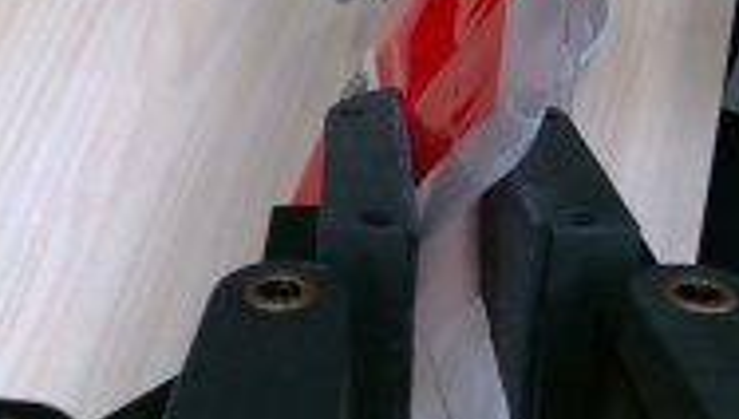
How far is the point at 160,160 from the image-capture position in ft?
1.229

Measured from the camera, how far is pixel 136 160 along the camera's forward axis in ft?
1.227

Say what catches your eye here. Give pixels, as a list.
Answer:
- crumpled bag [476,29]

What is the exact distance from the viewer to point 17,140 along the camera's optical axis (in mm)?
373

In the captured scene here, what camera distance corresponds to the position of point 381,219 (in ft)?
0.290

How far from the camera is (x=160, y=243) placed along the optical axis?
362 mm

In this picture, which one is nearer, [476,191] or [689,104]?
[476,191]

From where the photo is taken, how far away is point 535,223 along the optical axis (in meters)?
0.086

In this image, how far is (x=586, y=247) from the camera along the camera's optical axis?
0.083 meters

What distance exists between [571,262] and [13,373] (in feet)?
1.008

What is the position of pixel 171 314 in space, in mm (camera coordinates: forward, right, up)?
(352, -80, -42)

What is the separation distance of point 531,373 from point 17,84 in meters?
0.347

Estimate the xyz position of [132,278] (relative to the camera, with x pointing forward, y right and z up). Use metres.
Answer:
(0.356, -0.097, -0.028)

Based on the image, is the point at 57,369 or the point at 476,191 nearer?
the point at 476,191

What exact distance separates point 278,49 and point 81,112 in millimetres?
93

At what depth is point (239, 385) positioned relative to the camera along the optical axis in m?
0.067

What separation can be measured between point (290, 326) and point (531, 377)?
0.030m

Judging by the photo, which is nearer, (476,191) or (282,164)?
(476,191)
